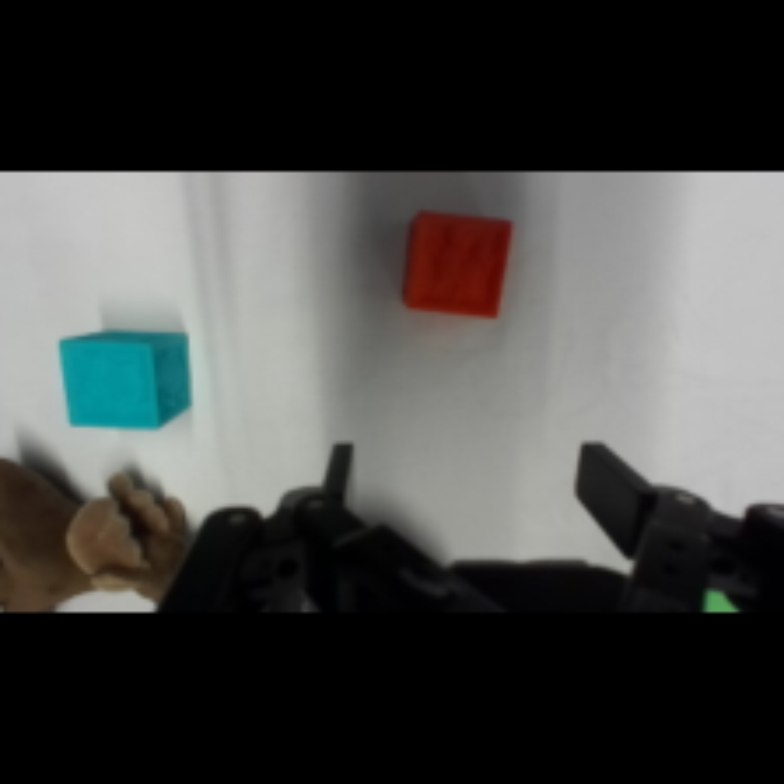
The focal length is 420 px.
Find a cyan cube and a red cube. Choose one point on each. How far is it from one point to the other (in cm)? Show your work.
Cyan cube: at (124, 379), depth ≈ 26.4 cm
Red cube: at (456, 264), depth ≈ 24.9 cm
Difference across the image ≈ 21.6 cm
Depth difference = 26.4 - 24.9 = 1.5 cm
Total distance = √(difference across the image² + depth difference²) = √(21.6² + 1.5²) = 21.7 cm
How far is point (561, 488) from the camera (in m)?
0.338
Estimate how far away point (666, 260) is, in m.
0.298
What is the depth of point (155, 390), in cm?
26.8
